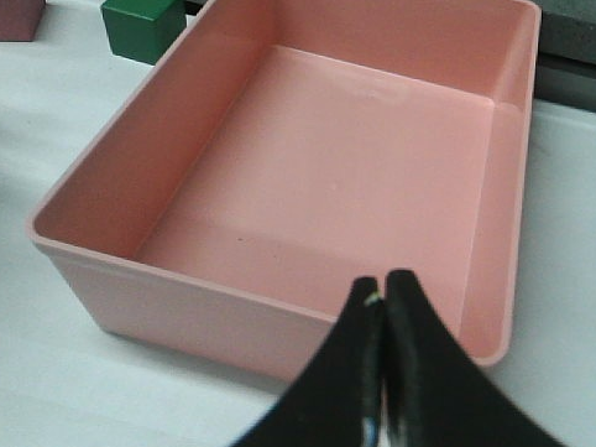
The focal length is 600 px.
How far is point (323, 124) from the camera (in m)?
0.498
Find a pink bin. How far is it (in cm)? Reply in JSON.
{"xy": [325, 134], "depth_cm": 49.0}
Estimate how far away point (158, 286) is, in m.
0.292
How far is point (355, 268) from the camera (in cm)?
40.6
